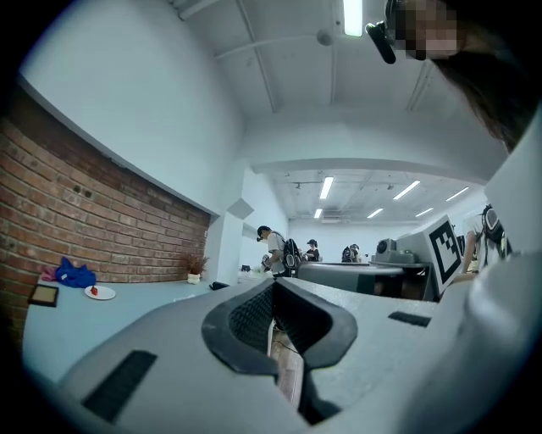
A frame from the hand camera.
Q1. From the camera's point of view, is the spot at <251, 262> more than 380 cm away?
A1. no

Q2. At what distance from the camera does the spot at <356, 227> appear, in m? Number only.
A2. 4.507

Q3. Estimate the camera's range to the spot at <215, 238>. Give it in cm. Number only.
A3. 124.2

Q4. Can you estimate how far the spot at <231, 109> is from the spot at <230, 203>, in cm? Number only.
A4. 129.9

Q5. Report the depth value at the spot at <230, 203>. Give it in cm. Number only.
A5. 131.4

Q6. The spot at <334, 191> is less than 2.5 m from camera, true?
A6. no

